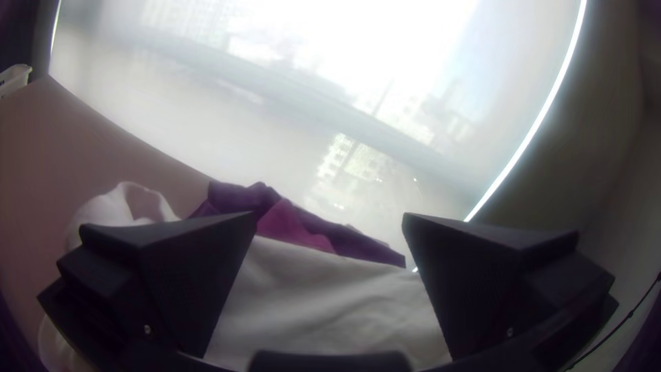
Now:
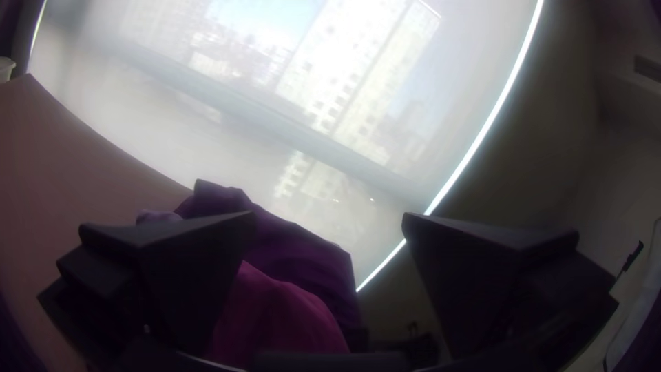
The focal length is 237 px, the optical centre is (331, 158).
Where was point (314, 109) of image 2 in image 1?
[356, 89]
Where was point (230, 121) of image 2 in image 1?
[266, 105]
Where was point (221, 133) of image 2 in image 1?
[257, 118]
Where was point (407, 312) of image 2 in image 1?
hidden
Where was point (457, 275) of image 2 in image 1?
on the gripper
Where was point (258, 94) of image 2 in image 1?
[296, 74]
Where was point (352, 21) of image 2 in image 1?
out of view
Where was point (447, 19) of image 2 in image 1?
out of view
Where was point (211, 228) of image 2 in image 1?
on the gripper
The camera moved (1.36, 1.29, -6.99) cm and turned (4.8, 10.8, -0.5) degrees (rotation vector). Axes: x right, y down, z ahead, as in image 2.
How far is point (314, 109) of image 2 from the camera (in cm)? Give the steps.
Match in image 1: (356, 89)
Lens distortion: small
With the camera's turn undone = (356, 89) rotated by (-4.8, -10.8, 0.5) degrees = (312, 110)
Disparity in x = 312 - 314 = -2 px, too small to triangulate
Depth ≈ 60.0 cm
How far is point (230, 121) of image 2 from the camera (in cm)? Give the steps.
Match in image 1: (266, 105)
Lens distortion: too large to triangulate
Depth ≈ 58.8 cm
